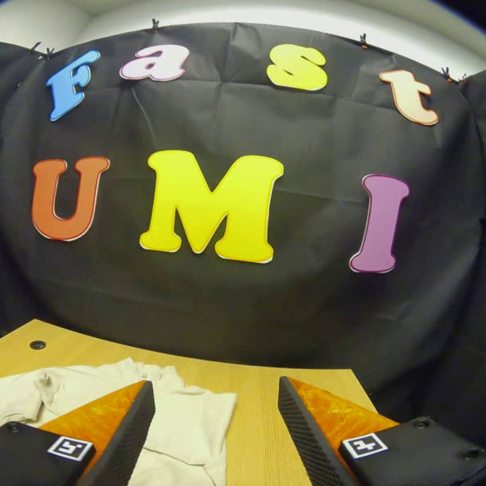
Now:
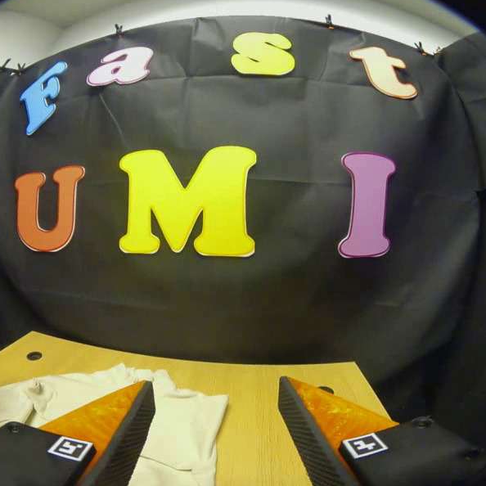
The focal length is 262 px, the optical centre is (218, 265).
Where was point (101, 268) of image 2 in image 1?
[115, 262]
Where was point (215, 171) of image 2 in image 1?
[243, 179]
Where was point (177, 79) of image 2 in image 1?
[211, 83]
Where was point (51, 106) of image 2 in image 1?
[79, 95]
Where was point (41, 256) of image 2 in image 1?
[53, 244]
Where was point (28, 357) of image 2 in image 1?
[31, 345]
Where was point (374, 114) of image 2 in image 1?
[396, 137]
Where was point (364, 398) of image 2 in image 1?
[361, 402]
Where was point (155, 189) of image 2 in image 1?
[181, 189]
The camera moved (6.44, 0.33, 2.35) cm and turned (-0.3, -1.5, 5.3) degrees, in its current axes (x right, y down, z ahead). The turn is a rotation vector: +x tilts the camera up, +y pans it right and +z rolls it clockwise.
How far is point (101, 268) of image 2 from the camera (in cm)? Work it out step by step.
Same point in image 1: (115, 262)
Lens distortion: too large to triangulate
Depth ≈ 73.2 cm
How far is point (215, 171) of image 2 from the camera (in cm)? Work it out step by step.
Same point in image 1: (243, 179)
Lens distortion: too large to triangulate
Depth ≈ 64.5 cm
